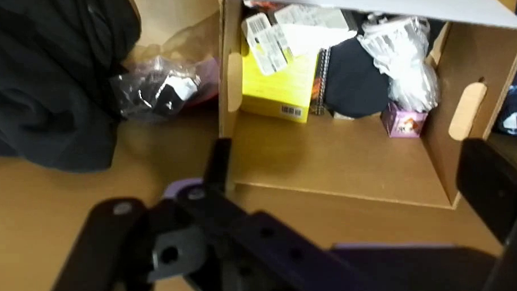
What width must the gripper clear to close on the small pink box at (405, 125)?
(A) 0.027 meters
(B) 0.056 meters
(B)
Okay, and how long is the small pink box at (405, 125)?
(A) 0.085 meters
(B) 0.153 meters
(C) 0.026 meters
(D) 0.047 meters
(A)
What is the distance between the small pink box at (405, 125) and the yellow box at (278, 84), measured point to point?
(A) 0.915 meters
(B) 0.486 meters
(C) 1.721 meters
(D) 0.258 meters
(D)
